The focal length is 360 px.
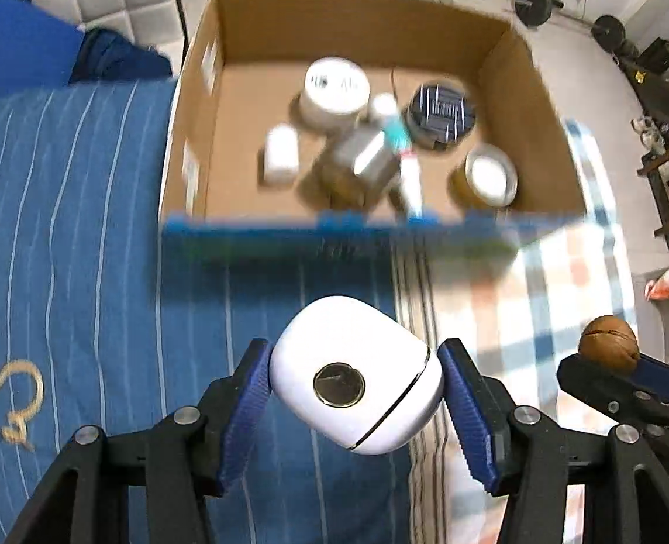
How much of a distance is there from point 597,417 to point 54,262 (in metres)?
0.614

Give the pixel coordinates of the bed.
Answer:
(30, 234)

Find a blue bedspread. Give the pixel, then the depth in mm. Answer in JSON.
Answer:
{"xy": [59, 216], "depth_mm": 286}

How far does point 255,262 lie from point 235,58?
234 mm

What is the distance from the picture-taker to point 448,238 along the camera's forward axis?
0.272 meters

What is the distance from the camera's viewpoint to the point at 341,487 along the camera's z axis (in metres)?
0.272

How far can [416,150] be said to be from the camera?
349mm

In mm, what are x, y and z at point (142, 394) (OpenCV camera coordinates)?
(-168, 108, 268)

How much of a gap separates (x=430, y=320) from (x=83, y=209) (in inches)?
13.97

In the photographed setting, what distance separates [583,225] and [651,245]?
1.541 m

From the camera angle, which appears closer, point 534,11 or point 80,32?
point 80,32

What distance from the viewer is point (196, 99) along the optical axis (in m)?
0.261

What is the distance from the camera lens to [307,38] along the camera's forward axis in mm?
323

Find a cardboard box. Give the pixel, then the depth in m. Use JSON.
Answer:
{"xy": [211, 111], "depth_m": 0.313}

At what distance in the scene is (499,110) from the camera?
34.4 centimetres

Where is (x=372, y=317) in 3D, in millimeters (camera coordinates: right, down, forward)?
(11, 14, 106)

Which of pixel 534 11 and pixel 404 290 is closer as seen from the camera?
pixel 404 290

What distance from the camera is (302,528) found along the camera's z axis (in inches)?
10.17

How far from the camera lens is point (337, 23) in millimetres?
305

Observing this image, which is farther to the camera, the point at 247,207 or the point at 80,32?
the point at 80,32
